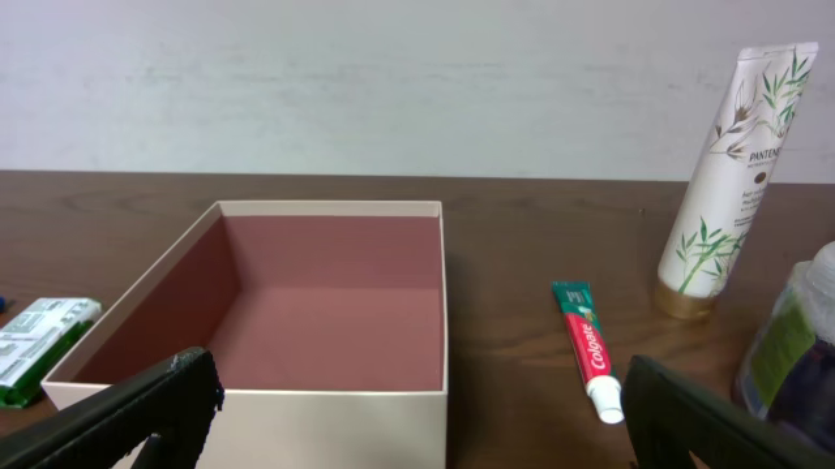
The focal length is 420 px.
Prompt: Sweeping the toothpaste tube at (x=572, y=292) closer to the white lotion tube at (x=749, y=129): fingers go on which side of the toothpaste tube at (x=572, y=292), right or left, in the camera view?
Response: left

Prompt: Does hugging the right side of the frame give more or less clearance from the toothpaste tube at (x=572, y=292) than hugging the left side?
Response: less

